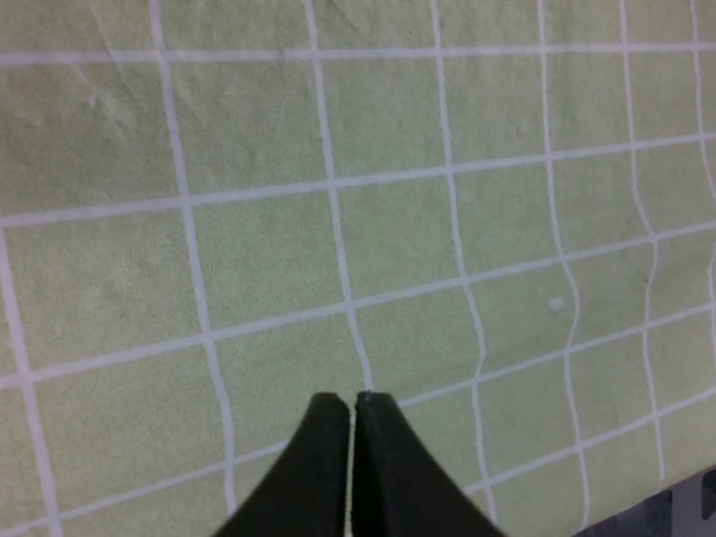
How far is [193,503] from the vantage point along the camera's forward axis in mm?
195

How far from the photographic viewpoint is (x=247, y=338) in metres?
0.203

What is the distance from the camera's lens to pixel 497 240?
0.255 m

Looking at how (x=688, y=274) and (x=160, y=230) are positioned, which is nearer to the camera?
(x=160, y=230)

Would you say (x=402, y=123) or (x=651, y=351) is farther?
(x=651, y=351)

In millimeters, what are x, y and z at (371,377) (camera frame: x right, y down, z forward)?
(4, 37, 227)

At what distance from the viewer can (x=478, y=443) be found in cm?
25.3

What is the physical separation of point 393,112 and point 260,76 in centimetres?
4.9

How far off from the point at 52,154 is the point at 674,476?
29.0cm

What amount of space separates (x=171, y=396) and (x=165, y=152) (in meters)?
0.069

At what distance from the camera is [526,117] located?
26.0cm

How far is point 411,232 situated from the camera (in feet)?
0.770

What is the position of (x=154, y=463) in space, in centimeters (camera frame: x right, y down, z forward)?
(-5.8, 5.5, 18.9)

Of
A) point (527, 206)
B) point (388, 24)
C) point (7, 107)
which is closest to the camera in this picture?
point (7, 107)

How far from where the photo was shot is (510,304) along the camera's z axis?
258 mm

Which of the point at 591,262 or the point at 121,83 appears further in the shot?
the point at 591,262

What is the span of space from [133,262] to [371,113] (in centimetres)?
9.2

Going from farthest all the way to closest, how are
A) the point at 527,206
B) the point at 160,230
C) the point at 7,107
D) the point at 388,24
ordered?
the point at 527,206 → the point at 388,24 → the point at 160,230 → the point at 7,107

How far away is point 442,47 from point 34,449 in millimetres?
181

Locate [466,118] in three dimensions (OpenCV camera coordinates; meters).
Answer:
(0.039, -0.054, 0.246)

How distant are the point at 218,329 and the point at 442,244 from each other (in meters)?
0.088

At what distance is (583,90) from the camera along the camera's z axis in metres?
0.275

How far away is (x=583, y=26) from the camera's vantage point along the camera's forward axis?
0.274 m
